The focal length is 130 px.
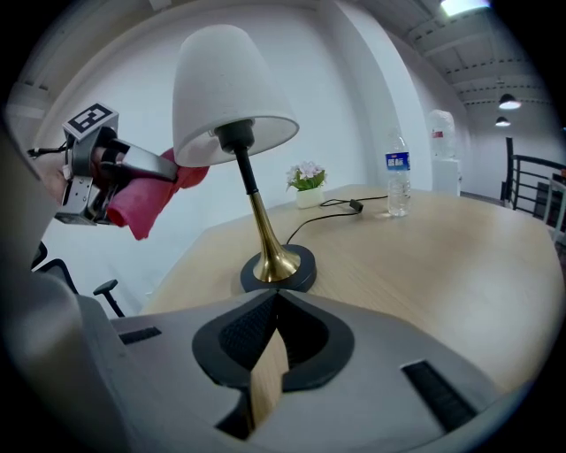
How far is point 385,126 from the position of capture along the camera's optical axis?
2.312 ft

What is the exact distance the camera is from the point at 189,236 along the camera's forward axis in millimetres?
737

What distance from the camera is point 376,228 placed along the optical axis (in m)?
0.285

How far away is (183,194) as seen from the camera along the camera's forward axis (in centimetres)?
66.7

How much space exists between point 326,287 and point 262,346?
0.439 ft

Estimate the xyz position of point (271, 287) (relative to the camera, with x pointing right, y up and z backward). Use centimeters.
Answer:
(-1.5, -9.4, -18.3)

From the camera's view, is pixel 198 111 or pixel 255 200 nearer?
pixel 198 111

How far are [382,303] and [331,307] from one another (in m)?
0.118

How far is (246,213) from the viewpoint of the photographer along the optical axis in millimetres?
789

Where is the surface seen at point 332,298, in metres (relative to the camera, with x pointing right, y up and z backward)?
(0.070, -0.103, -0.162)

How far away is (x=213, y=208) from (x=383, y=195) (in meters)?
0.877

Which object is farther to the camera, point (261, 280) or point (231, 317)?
point (261, 280)

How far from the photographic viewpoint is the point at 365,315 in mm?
61

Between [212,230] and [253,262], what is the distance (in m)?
0.512

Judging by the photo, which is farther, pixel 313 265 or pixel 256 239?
pixel 256 239

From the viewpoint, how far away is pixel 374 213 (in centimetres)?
35.9

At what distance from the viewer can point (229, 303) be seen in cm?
7.8
